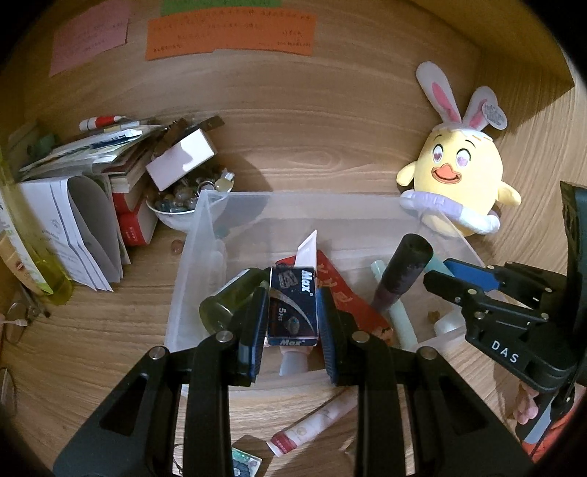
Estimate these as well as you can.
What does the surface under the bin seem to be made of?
It seems to be made of wood, with a visible grain.
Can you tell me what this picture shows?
It shows a see-through container holding assorted small objects, with a yellow plush toy wearing bunny ears behind it, a stack of papers to the left and black robot parts in front.
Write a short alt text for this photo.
Black gripper fingers reach toward a clear bin of mixed items on a cluttered wooden surface.
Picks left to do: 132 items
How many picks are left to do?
There are 132 items left to pick.
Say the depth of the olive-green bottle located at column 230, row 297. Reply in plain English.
Somewhere near 140mm.
